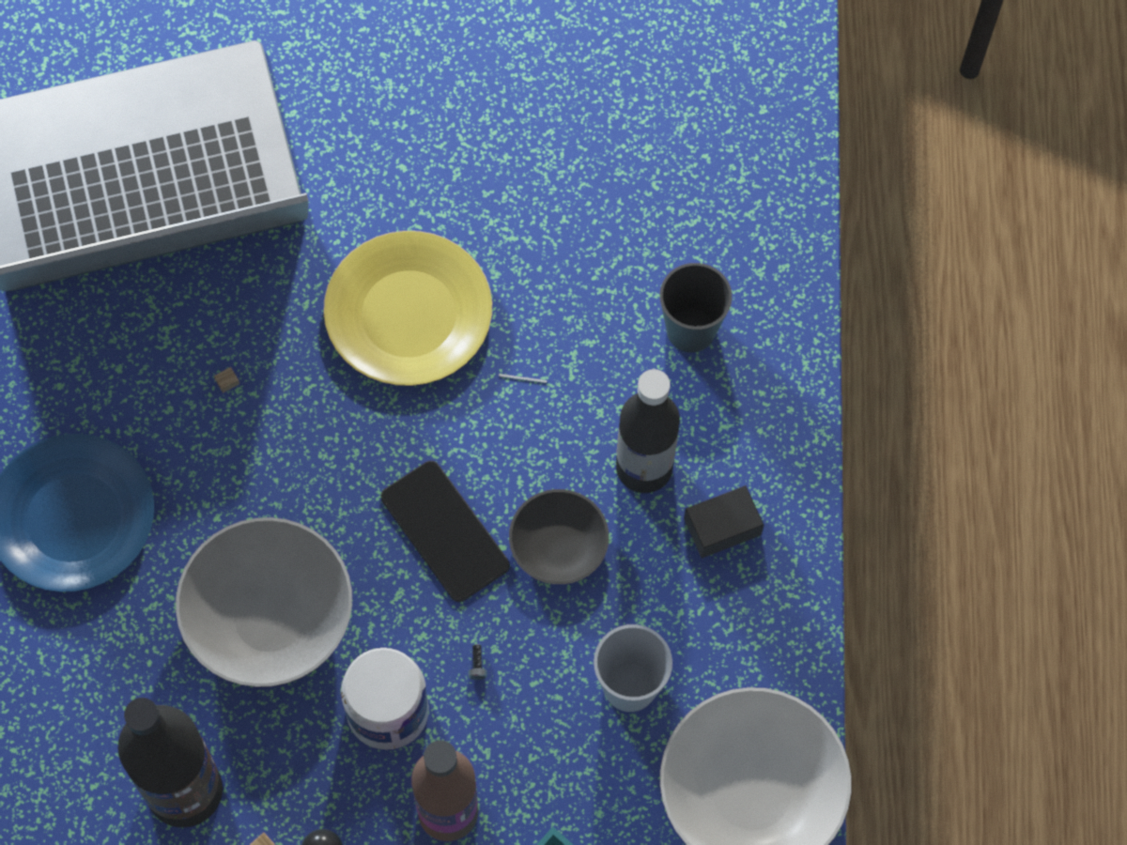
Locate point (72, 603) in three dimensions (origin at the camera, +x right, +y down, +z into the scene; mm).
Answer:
(-499, 184, 2609)

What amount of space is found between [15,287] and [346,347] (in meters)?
0.36

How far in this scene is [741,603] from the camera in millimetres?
2617

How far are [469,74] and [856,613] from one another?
89.3 centimetres

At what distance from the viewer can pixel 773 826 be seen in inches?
99.63

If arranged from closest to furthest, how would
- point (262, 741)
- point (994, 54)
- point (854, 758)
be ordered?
point (262, 741), point (854, 758), point (994, 54)

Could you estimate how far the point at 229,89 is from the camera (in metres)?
2.81

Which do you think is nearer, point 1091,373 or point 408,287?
point 408,287

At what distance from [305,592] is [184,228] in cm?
38.9

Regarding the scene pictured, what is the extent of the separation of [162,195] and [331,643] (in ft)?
1.79

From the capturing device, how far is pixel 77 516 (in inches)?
103.86

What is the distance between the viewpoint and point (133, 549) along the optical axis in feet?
8.56

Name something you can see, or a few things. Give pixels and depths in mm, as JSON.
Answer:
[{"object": "cup", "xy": [632, 666], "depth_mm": 2588}, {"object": "plate", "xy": [408, 307], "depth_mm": 2726}]

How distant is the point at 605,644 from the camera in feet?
8.26

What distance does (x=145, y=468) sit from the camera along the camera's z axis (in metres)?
2.66

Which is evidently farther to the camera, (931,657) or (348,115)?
(931,657)

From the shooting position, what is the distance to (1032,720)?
3.21 m

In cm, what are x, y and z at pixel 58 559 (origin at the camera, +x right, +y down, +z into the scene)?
(-51.6, 14.0, 262.2)
